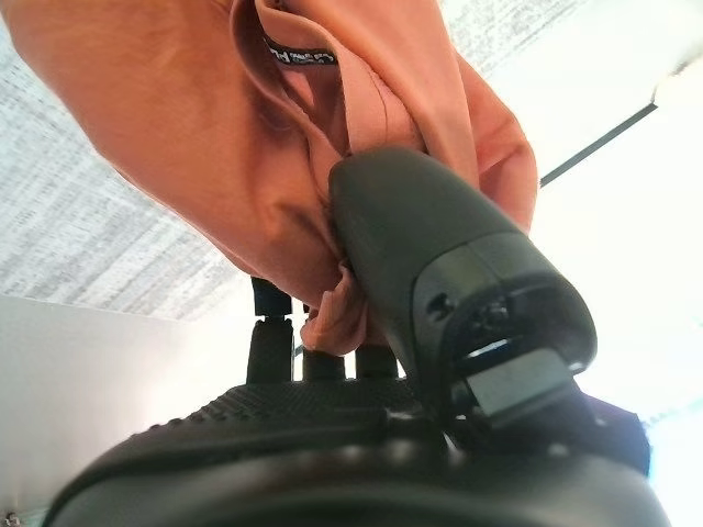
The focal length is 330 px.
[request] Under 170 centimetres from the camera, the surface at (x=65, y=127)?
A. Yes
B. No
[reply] A
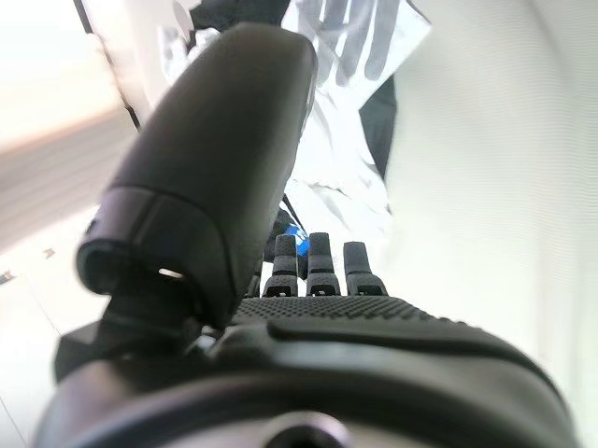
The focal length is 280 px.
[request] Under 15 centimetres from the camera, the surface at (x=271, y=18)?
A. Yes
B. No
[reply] B
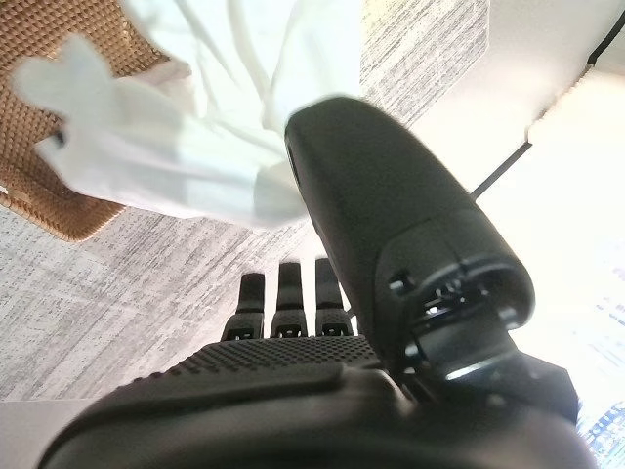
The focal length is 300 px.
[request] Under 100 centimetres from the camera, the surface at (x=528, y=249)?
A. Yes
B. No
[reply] B
